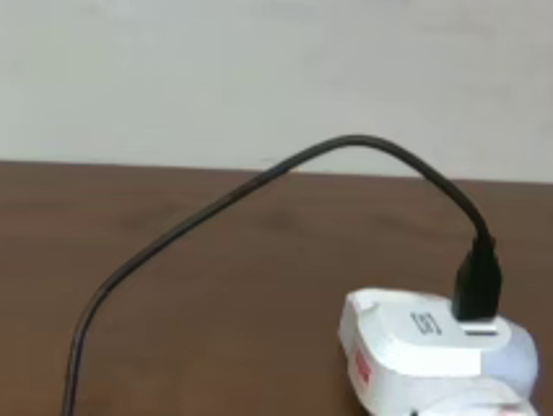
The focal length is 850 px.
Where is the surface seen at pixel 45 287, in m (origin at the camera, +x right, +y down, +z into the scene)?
(-0.127, 0.043, 0.448)

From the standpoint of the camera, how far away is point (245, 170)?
630 millimetres

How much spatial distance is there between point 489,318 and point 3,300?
23.9 centimetres

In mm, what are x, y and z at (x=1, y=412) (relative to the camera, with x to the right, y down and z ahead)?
(-120, 89, 351)

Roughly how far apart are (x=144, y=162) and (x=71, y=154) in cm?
5.4

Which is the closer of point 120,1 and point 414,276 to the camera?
point 414,276

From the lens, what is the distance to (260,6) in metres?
0.588

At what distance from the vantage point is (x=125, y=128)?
1.991 feet

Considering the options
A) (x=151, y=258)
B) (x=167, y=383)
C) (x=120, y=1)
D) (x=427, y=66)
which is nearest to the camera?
(x=167, y=383)

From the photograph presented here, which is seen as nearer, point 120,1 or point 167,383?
point 167,383

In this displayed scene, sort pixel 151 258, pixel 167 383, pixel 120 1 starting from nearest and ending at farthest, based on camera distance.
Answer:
pixel 167 383
pixel 151 258
pixel 120 1

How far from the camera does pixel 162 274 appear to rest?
475 millimetres

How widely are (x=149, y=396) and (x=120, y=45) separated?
288mm

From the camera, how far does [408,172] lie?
649 mm

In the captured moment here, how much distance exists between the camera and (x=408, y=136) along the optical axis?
2.119ft

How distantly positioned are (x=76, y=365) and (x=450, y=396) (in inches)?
6.47

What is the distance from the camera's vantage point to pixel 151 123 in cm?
60.8

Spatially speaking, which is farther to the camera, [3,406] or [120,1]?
[120,1]

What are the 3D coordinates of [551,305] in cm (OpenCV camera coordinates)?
(14.8, 5.5, 50.0)

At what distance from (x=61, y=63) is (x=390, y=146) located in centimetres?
23.5

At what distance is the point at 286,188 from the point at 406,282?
13.3 centimetres

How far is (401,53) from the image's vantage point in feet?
2.027

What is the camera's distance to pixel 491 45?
24.66 inches
